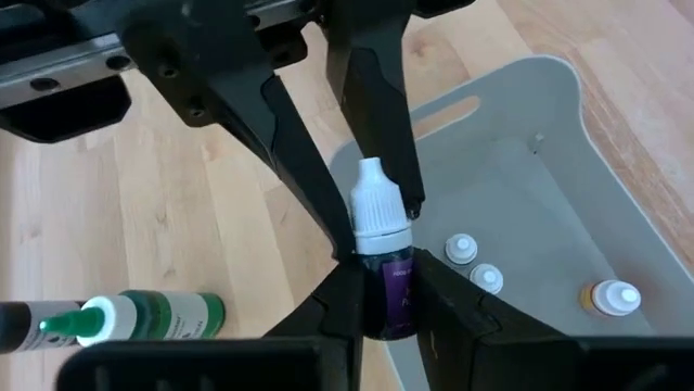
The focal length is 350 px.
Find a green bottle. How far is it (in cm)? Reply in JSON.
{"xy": [143, 315], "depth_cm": 19.7}
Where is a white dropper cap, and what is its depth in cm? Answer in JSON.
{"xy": [461, 244], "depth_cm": 22.1}
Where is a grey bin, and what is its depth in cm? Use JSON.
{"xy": [526, 190], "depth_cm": 23.1}
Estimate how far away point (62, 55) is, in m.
0.10
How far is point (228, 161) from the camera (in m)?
0.30
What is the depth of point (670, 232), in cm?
20.5
